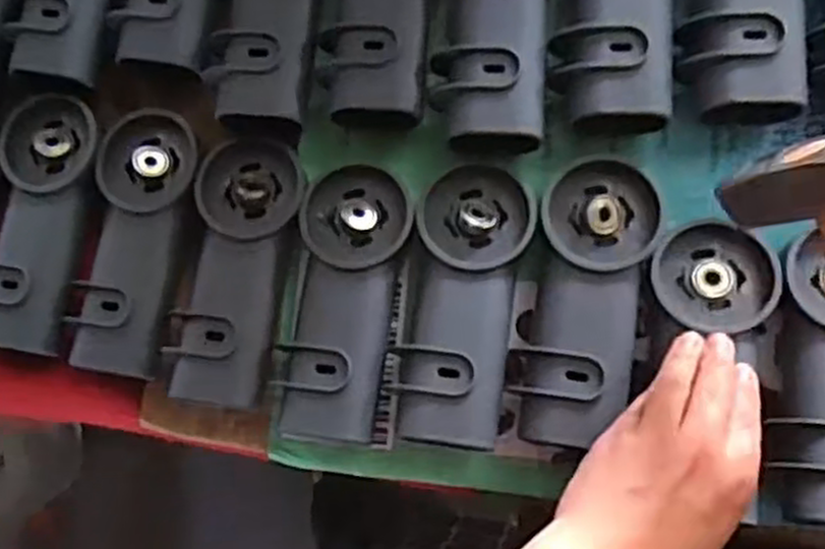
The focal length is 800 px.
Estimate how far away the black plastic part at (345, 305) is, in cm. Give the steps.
Edges: (364, 166), (332, 443)
Physical size: about 16.2 cm
Size in the image = sqrt((364 - 332)^2 + (443 - 166)^2) = 279 px
Distance from the camera = focal length * physical size / size in the image = 800 * 16.2 / 279 = 46.5 cm
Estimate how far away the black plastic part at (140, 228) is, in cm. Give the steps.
Edges: (156, 109), (106, 375)
Physical size: about 16.5 cm
Size in the image = sqrt((156 - 106)^2 + (375 - 109)^2) = 271 px
Distance from the camera = focal length * physical size / size in the image = 800 * 16.5 / 271 = 48.7 cm
